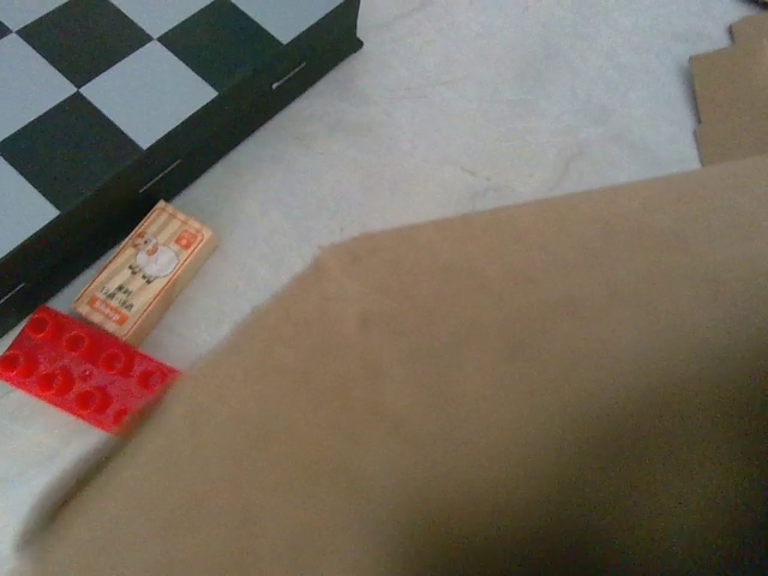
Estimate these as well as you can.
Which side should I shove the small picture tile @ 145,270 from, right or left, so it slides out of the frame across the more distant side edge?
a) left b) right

a

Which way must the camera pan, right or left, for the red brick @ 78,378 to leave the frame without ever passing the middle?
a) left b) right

b

